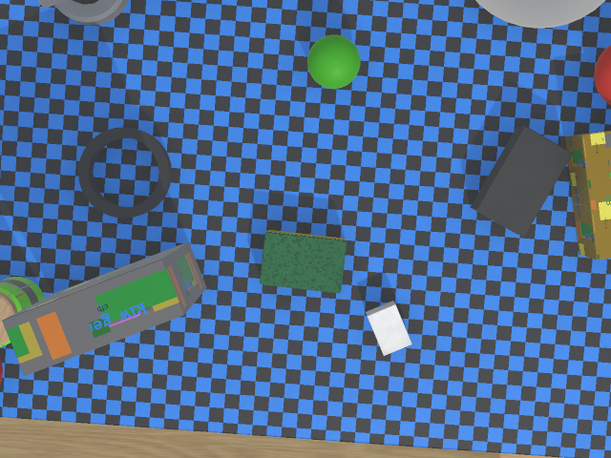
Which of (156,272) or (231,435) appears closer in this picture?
(156,272)

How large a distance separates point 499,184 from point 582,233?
4.27 inches

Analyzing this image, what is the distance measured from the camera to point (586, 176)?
104.7cm

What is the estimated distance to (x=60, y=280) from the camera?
1123 millimetres

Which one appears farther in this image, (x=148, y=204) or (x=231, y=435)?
(x=231, y=435)

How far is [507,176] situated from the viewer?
107.3cm

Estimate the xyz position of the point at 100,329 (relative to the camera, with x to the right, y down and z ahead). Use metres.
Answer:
(-0.186, 0.091, 0.917)

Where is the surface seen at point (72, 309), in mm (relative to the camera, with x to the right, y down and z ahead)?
(-211, 73, 916)

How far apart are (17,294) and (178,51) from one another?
31.3 cm

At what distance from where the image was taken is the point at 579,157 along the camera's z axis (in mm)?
1066

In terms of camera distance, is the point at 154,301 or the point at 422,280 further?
the point at 422,280

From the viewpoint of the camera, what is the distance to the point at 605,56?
3.475 feet

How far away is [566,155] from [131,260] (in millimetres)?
485

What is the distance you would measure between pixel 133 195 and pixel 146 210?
0.03 metres

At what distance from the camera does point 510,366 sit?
1129 millimetres

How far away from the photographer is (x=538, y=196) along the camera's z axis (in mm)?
1074

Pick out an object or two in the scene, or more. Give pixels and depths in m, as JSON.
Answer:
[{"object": "block", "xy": [389, 327], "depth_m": 1.096}]

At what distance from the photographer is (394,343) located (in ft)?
3.60
